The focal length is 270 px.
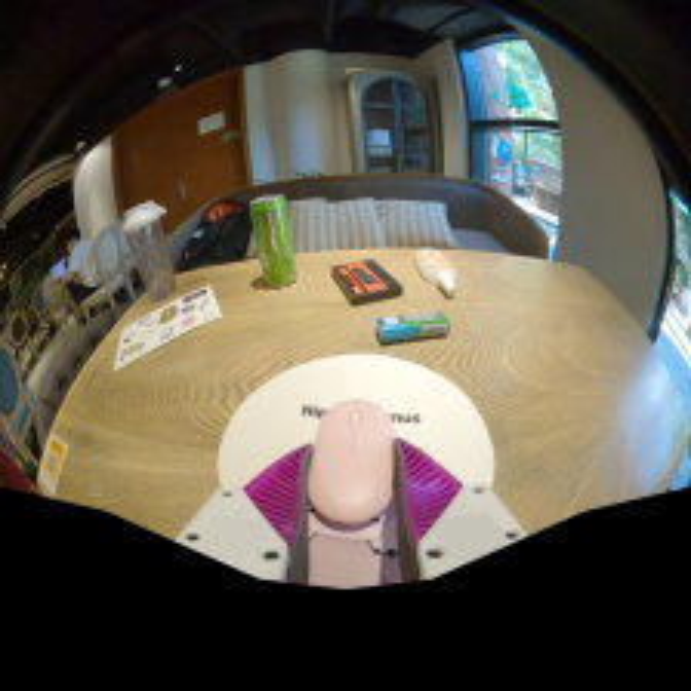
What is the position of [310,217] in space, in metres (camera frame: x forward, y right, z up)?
(1.140, -0.165, 0.586)

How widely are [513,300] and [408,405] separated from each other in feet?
0.902

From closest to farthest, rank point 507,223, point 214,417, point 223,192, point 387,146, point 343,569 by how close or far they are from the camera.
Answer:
point 343,569, point 214,417, point 507,223, point 387,146, point 223,192

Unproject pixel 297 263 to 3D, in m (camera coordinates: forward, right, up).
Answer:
(0.507, -0.094, 0.159)

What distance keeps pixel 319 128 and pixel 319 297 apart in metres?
2.731

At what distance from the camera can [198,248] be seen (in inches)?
44.48

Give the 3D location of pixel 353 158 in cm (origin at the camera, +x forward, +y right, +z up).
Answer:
(220.3, 7.2, 183.6)

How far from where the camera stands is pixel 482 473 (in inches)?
6.65

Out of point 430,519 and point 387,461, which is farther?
point 387,461

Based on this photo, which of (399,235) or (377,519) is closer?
(377,519)

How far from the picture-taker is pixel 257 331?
1.116ft

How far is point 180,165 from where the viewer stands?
2176 mm

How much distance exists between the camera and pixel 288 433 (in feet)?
0.709

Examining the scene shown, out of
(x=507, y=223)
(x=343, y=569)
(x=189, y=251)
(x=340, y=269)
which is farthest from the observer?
(x=189, y=251)

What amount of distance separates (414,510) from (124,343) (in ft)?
1.648

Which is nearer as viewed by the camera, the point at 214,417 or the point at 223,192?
the point at 214,417

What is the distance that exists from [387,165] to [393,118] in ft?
1.706

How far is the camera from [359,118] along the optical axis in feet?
5.814

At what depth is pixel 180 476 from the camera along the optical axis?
0.602ft

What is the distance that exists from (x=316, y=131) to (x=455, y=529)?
9.981 ft

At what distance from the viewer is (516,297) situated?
36.7 cm

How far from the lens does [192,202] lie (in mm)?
2499

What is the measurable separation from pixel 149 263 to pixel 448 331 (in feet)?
1.782
